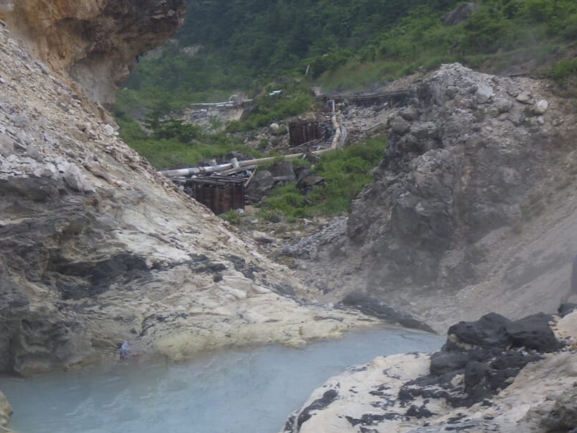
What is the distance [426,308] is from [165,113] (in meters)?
22.4

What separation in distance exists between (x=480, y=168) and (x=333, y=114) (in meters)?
15.3

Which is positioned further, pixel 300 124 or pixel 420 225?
pixel 300 124

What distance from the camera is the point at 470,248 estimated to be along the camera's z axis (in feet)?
36.2

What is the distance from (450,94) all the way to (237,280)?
17.8 feet

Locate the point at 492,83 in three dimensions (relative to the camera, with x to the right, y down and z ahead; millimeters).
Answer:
(3162, -2066, 12292)

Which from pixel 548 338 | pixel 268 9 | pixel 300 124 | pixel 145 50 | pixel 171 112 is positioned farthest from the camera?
pixel 268 9

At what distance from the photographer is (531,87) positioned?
12.1m

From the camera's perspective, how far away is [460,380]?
5192 mm

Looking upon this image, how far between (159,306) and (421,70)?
19511 millimetres

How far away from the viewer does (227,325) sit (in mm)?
8047

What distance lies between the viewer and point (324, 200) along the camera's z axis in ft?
58.5

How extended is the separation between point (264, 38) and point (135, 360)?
35914mm

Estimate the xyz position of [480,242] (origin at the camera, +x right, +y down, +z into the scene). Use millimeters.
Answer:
(2666, 365, 11057)

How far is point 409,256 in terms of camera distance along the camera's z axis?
1146 cm

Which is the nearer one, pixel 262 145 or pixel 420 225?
pixel 420 225

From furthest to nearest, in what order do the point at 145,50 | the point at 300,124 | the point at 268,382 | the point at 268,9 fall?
the point at 268,9 > the point at 300,124 > the point at 145,50 > the point at 268,382

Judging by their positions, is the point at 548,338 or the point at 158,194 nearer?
the point at 548,338

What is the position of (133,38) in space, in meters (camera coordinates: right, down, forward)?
(-2.93, -3.37, 14.71)

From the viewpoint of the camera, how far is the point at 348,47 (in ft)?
115

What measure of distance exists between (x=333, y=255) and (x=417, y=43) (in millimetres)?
17506

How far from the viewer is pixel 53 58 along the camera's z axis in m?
12.8

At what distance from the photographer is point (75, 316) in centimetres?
765
